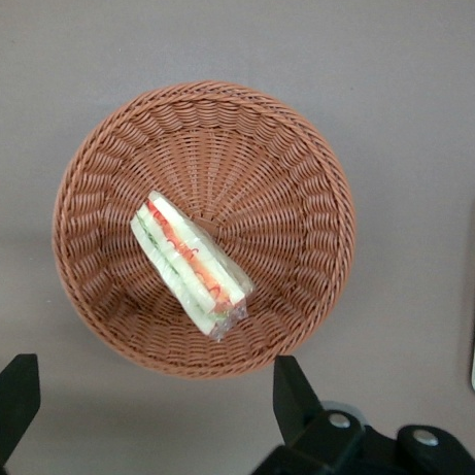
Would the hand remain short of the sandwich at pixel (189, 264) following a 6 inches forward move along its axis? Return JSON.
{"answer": true}
